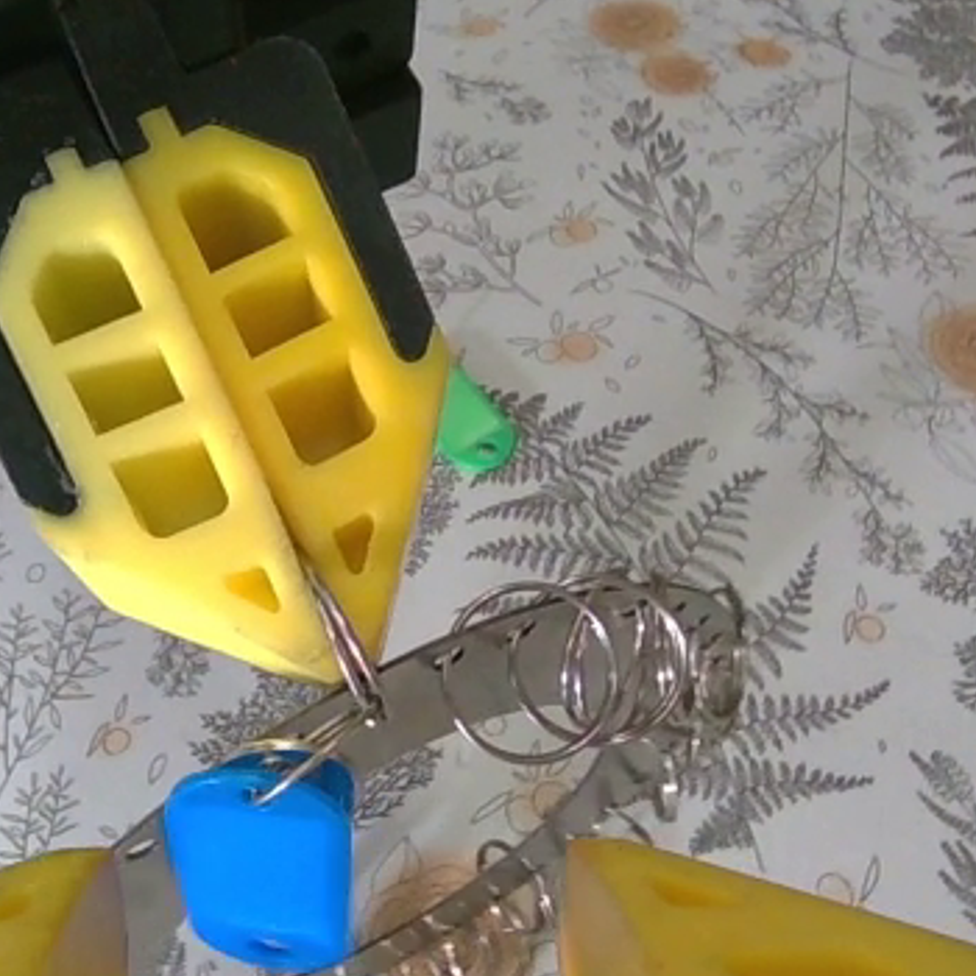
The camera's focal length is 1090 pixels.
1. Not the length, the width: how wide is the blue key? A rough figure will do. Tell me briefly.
The blue key: about 2 centimetres.
